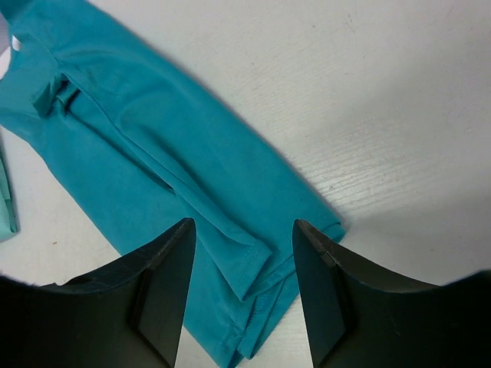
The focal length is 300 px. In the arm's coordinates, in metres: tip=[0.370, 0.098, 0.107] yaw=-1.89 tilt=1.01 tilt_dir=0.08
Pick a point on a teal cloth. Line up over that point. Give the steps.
Teal cloth: at (142, 146)
Going straight down, the gripper lands at: (304, 210)
Gap right in the picture: about -0.169 m
Gap up in the picture: about 0.060 m
Picture right, in the arm's axes = (cos(yaw), sin(yaw)) = (cos(-1.89), sin(-1.89)) = (-0.314, -0.949)
Picture up, in the arm's axes = (-sin(yaw), cos(yaw)) = (0.949, -0.314)
Move = gap right * picture right + gap up * picture up = -0.169 * (-0.314, -0.949) + 0.060 * (0.949, -0.314) = (0.110, 0.142) m
New position = tip + move = (0.370, 0.098) + (0.110, 0.142) = (0.480, 0.240) m
Distance to move = sqrt(0.110^2 + 0.142^2) = 0.180 m
Lined up before moving (within 0.02 m)? 0.180 >= 0.02, so no
